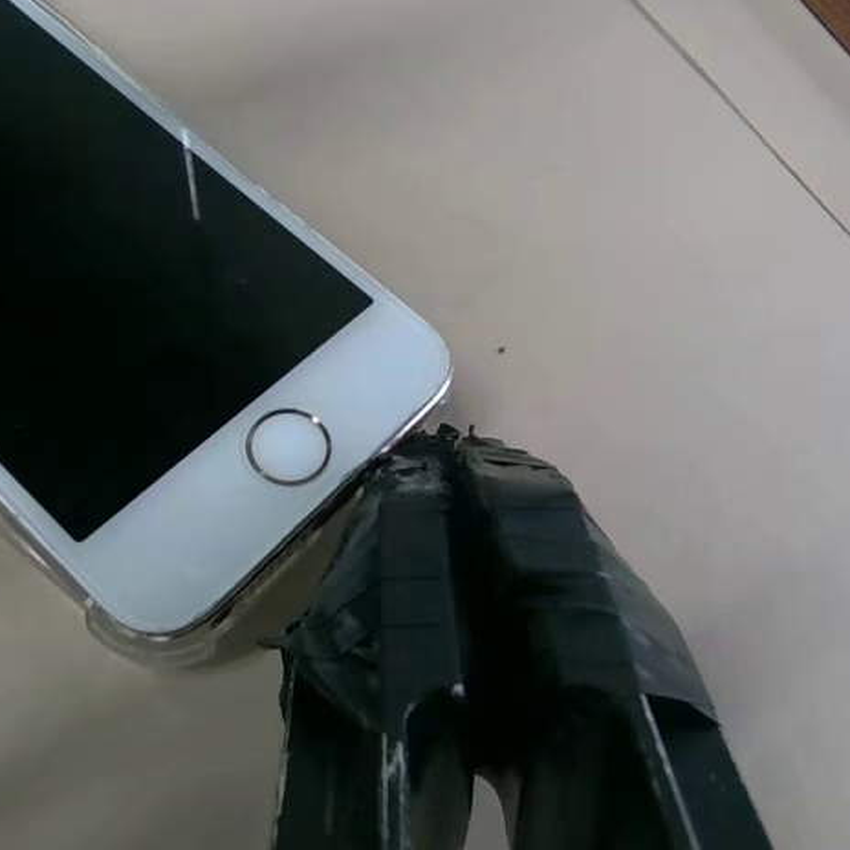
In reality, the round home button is 11 mm wide.
